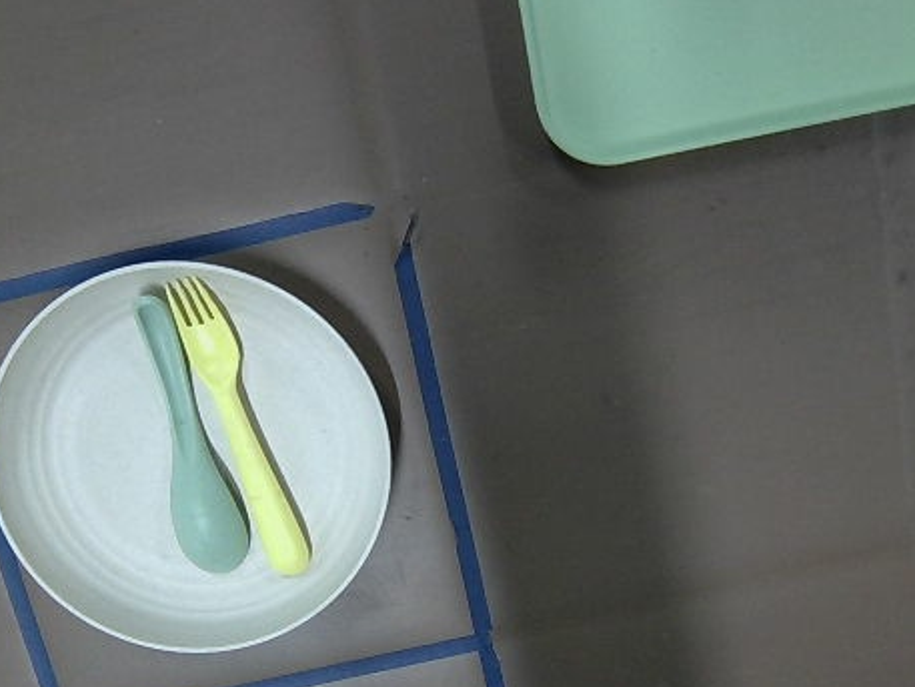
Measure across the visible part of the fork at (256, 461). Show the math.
Physical size ≈ 16.2 cm
Edge pixels: (186, 279), (298, 570)
Apparent size = sqrt((298 - 186)^2 + (570 - 279)^2) = 312 px
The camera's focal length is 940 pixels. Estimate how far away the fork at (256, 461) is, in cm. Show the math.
Distance from the camera = focal length * physical size / apparent size = 940 * 16.2 / 312 = 48.8 cm
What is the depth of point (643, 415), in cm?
49.5
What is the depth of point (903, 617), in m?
0.525
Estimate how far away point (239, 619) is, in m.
0.516
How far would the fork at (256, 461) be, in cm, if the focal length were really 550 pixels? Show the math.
Distance from the camera = focal length * physical size / apparent size = 550 * 16.2 / 312 = 28.6 cm
